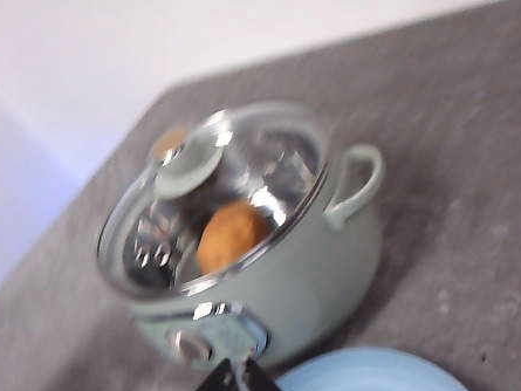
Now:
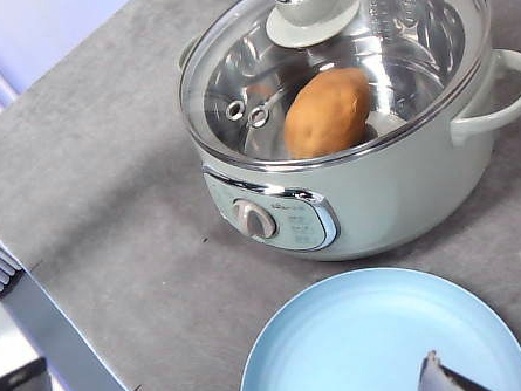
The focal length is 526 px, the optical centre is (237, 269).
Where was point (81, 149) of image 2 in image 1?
[33, 344]
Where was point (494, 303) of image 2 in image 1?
[435, 358]
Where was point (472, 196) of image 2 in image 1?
[384, 274]
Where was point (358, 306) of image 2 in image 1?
out of view
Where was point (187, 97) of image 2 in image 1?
[108, 262]
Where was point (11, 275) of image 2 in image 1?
out of view
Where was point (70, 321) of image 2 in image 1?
out of view
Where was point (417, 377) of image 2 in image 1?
out of view
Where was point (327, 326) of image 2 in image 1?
out of view
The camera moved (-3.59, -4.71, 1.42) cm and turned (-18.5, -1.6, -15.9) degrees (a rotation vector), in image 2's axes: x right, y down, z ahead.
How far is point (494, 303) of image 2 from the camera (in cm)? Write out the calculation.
Same point in image 1: (435, 358)
Lens distortion: small
With the camera's turn undone = (435, 358) rotated by (18.5, 1.6, 15.9) degrees = (440, 242)
Disparity in y = 242 - 303 = -61 px
Pixels from centre = 242 - 269 = -27 px
Depth = (focal length × move down - pixels from centre × move ahead) / disparity = (526 × (-4.71) - (-27) × 1.42) / (-61) = (-2477.46 - (-38.34)) / (-61) = -2439.12 / (-61) = 40.0 cm
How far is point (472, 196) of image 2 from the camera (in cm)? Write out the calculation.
Same point in image 1: (384, 274)
Lens distortion: small
With the camera's turn undone = (384, 274) rotated by (18.5, 1.6, 15.9) degrees = (423, 146)
Disparity in y = 146 - 196 = -50 px
Pixels from centre = 146 - 269 = -123 px
Depth = (focal length × move down - pixels from centre × move ahead) / disparity = (526 × (-4.71) - (-123) × 1.42) / (-50) = (-2477.46 - (-174.66)) / (-50) = -2302.8 / (-50) = 46.1 cm
